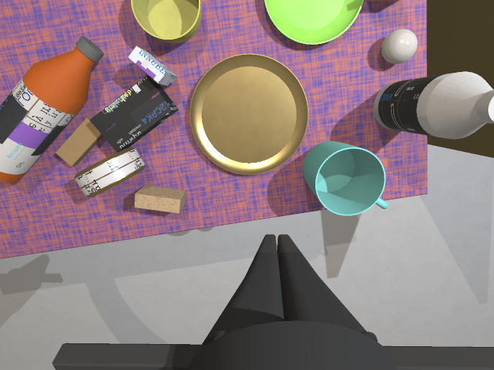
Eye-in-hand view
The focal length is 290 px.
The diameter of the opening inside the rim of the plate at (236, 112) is 0.166 meters.
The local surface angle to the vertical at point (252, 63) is 70 deg.
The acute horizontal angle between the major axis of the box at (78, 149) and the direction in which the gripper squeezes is 44 deg.
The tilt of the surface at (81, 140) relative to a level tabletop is 0 deg.
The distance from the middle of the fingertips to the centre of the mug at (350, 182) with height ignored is 0.126 meters.
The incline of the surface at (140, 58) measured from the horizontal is 0 deg.
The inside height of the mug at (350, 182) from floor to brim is 0.088 meters.
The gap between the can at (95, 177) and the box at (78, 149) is 0.022 meters.
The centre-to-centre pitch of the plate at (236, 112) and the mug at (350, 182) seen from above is 0.144 meters.
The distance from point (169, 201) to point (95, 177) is 0.098 meters.
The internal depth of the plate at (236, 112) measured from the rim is 0.011 meters.
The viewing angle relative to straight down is 15 deg.
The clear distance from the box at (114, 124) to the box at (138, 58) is 0.005 meters.
